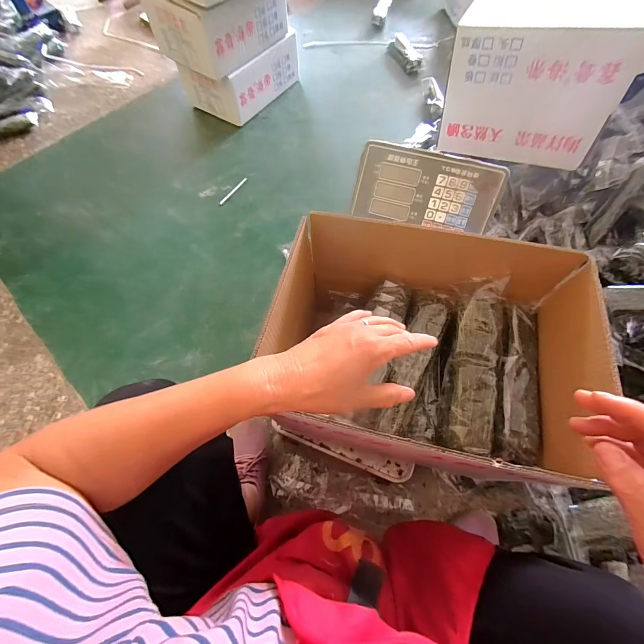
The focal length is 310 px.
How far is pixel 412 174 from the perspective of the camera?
547mm

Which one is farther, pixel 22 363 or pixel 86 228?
pixel 86 228

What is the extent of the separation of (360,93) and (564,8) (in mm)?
837

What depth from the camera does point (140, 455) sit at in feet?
0.734

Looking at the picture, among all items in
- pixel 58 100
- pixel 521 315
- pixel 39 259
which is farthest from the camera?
pixel 58 100

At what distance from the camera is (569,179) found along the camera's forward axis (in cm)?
98.2

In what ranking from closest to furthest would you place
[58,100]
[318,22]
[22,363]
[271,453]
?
[271,453] < [22,363] < [58,100] < [318,22]

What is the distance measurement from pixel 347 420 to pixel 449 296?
29.7 centimetres

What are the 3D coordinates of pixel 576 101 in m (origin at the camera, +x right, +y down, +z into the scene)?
(0.647, -0.562, 0.793)

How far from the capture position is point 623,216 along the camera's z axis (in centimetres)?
94.0

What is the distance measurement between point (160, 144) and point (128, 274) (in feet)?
2.115

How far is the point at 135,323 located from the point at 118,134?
0.930 m

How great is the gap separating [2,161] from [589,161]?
7.048 ft

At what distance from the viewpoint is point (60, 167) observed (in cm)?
121.0

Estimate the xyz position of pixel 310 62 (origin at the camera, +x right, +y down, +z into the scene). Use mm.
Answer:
(-56, -1257, 1507)

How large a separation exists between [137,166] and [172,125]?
26.9 centimetres

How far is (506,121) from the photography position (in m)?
0.899

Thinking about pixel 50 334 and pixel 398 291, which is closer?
pixel 398 291

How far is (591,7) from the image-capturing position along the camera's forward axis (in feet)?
2.377

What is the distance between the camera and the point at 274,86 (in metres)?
1.343

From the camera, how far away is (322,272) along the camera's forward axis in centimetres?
61.7

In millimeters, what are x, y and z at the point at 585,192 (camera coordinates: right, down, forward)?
(770, -378, 912)

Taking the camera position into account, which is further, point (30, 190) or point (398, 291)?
point (30, 190)
